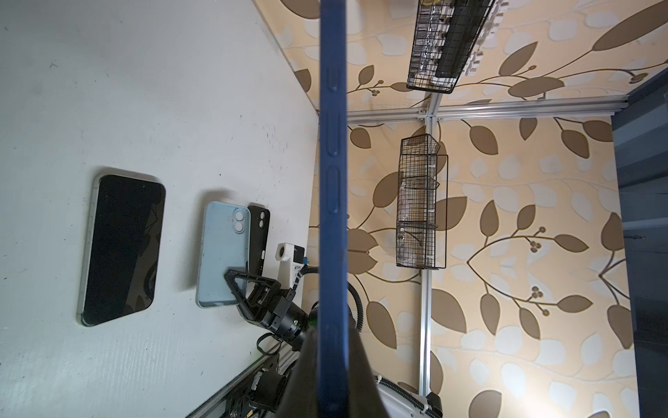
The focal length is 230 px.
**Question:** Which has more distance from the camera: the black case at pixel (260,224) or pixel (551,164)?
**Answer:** pixel (551,164)

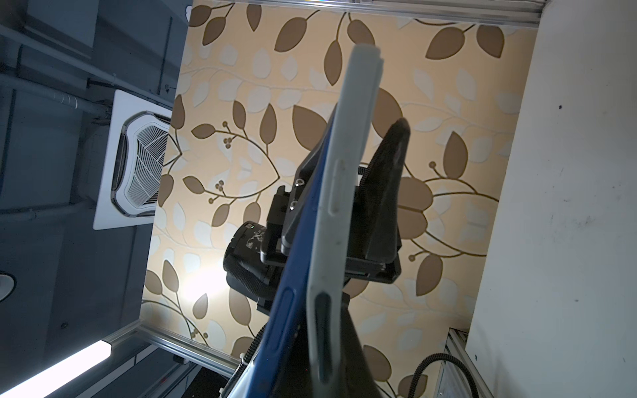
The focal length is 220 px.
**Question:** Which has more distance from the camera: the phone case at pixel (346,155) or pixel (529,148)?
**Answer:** pixel (529,148)

